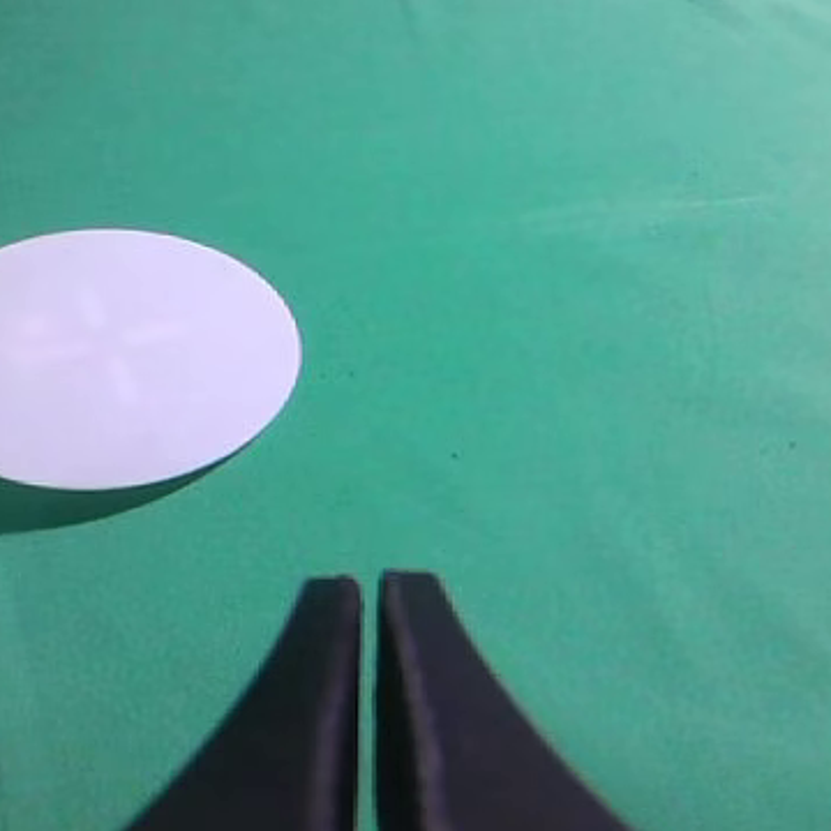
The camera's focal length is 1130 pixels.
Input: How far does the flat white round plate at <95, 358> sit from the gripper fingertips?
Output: Looks like 23.7cm.
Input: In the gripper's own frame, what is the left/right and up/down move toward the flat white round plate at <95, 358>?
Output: Shift 8.1cm left and 4.9cm down.
